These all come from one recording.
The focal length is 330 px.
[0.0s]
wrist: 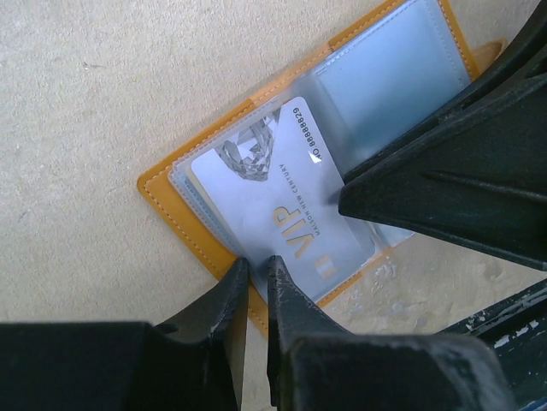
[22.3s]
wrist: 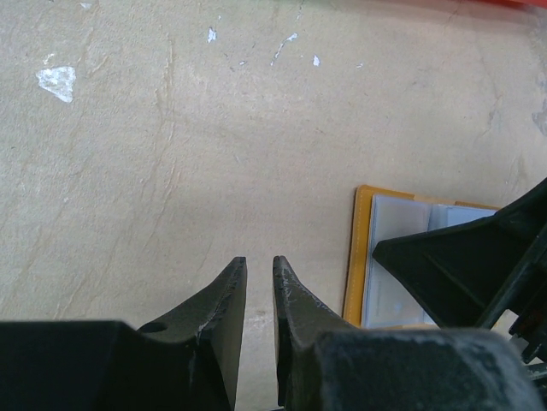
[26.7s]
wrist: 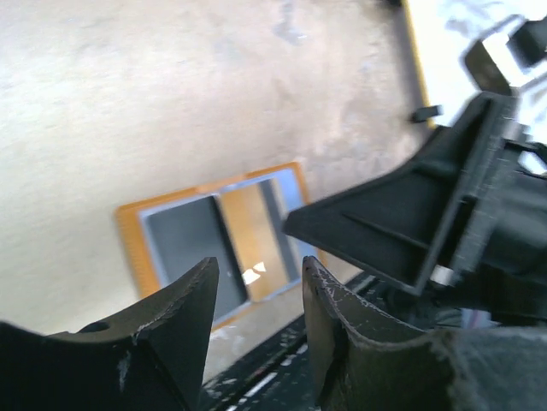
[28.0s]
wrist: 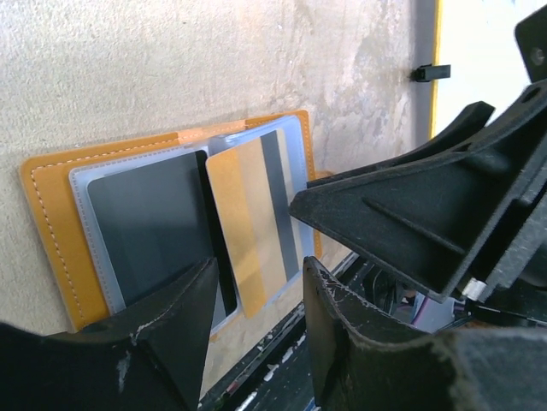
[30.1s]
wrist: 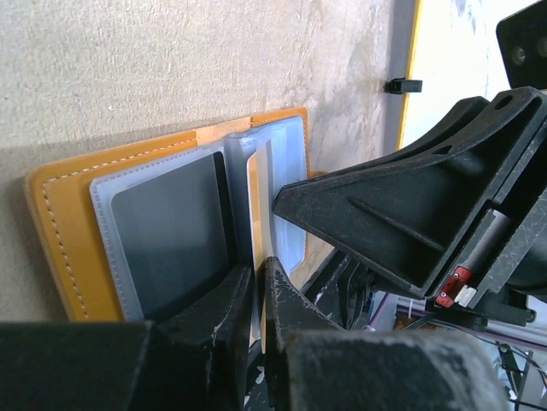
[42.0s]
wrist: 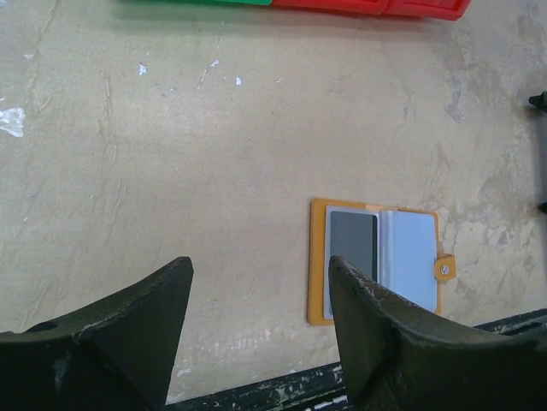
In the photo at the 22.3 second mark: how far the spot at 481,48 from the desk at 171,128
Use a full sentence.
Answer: Measured in 3D, the distance from the spot at 481,48 to the desk at 171,128 is 28.3 centimeters.
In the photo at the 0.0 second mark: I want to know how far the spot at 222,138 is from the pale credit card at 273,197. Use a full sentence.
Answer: The vector from the spot at 222,138 to the pale credit card at 273,197 has a length of 3.3 centimeters.
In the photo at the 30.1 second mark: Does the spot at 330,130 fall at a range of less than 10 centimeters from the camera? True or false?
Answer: false
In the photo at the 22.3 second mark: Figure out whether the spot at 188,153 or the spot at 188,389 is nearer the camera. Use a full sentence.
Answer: Between the spot at 188,389 and the spot at 188,153, the one closer to the camera is the spot at 188,389.
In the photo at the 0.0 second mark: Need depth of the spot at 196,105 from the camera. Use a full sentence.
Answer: From the lens, the spot at 196,105 is about 13.7 centimeters away.
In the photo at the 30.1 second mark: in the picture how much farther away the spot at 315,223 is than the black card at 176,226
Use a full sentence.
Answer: The spot at 315,223 is more remote from the camera than the black card at 176,226 by 4.6 centimeters.
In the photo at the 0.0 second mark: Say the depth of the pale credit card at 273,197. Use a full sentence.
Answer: The pale credit card at 273,197 has a depth from the camera of 14.7 centimeters.
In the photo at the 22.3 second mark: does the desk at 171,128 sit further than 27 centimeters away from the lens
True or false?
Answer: false
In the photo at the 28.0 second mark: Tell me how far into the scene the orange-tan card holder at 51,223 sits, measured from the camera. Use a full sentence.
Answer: The distance from the camera to the orange-tan card holder at 51,223 is 10.5 centimeters.
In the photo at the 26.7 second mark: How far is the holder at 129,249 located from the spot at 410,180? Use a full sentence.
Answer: Measured point to point, the holder at 129,249 and the spot at 410,180 are 17.2 centimeters apart.
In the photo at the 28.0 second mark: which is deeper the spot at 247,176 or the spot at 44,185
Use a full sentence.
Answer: Ranking the spot at 247,176 and the spot at 44,185 by depth, the farther comes out as the spot at 247,176.
